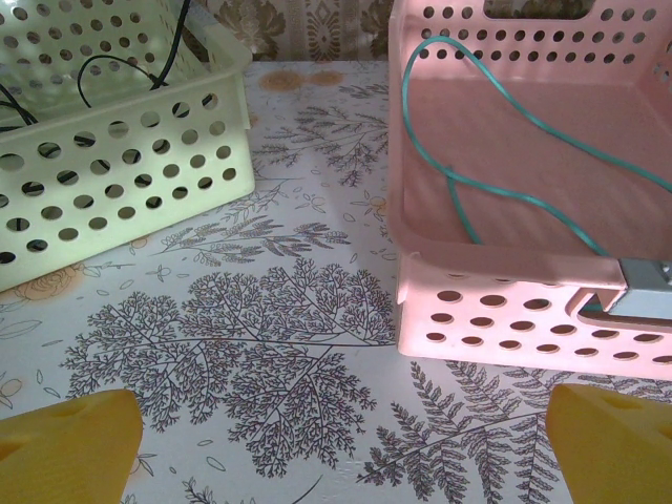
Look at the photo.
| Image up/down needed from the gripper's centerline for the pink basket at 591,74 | up |
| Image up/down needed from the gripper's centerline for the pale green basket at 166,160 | up |
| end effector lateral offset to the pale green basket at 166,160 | left by 89 mm |
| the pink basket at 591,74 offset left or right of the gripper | right by 208 mm |
